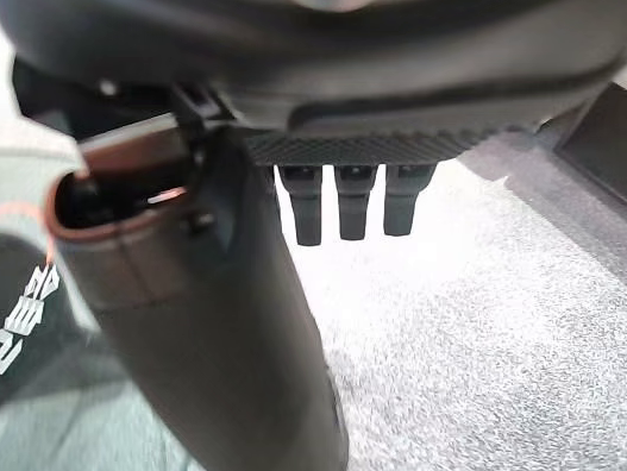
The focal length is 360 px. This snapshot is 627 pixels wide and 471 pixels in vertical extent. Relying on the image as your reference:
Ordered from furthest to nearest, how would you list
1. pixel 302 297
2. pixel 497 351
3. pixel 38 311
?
pixel 497 351, pixel 38 311, pixel 302 297

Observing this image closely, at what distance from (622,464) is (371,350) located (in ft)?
1.301

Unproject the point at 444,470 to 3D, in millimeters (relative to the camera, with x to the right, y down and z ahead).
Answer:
(196, 353, 510)

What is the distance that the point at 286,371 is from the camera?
3.30 inches

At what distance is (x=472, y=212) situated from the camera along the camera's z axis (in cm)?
74.8

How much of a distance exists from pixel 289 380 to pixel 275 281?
1.06 inches

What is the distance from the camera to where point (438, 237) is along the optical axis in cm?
72.4

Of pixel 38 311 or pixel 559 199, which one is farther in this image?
pixel 559 199

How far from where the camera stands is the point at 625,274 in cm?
64.3

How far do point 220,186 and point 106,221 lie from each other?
0.020 meters

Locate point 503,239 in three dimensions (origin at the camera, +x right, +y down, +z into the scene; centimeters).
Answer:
(37.7, 0.9, 70.6)

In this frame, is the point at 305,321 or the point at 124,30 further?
the point at 305,321

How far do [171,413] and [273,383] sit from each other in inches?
0.92

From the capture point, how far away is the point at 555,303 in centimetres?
62.7

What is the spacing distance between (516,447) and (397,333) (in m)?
0.242

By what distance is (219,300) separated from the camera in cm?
6.8

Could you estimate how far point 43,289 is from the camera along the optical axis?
0.336 m

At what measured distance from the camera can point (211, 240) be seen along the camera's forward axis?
0.209 feet

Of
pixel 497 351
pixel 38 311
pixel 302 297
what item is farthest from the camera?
pixel 497 351

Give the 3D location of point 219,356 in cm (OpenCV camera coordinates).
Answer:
(-2.0, 2.5, 7.3)

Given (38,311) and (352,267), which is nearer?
(38,311)

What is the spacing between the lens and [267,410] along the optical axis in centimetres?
8.4

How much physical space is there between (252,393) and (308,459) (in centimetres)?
3.6
